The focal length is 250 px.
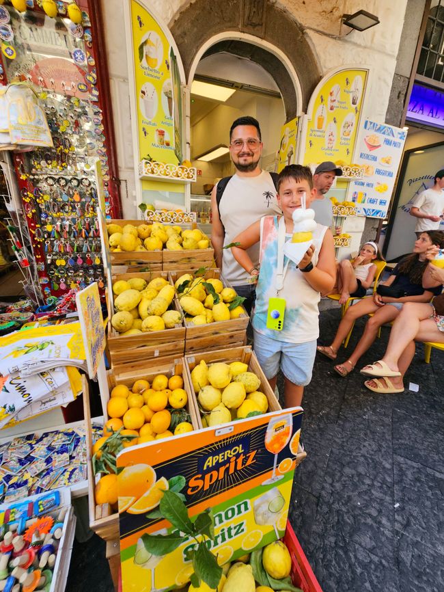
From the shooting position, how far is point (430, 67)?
15.5 feet

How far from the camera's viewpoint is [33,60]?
244 cm

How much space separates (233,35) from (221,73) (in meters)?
1.47

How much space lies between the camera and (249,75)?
464 centimetres

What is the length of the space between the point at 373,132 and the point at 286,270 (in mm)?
4425

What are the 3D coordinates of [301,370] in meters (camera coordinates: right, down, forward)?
(0.52, 0.48, 1.65)

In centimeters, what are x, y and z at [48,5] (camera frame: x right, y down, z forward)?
(-157, -263, 230)

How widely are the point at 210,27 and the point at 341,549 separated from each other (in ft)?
16.2

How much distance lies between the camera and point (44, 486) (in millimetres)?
1239

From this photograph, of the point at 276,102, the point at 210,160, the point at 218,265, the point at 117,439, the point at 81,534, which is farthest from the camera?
the point at 210,160

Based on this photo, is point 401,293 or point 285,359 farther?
point 401,293

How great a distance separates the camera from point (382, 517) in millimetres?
1553

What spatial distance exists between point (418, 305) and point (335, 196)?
98.5 inches

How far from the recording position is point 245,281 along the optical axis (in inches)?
85.5

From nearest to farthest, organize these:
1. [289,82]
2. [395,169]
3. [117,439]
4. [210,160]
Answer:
[117,439] < [289,82] < [395,169] < [210,160]

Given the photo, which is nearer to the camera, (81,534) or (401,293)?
(81,534)

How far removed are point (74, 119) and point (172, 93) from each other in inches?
43.7

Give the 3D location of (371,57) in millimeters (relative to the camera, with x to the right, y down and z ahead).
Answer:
(2351, -3760, 4000)

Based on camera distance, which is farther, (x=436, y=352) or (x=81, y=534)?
(x=436, y=352)

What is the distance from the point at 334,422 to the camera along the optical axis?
2254mm

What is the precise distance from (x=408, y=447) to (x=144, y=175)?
3615 millimetres

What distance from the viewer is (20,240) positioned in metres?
2.81

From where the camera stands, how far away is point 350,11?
368 cm
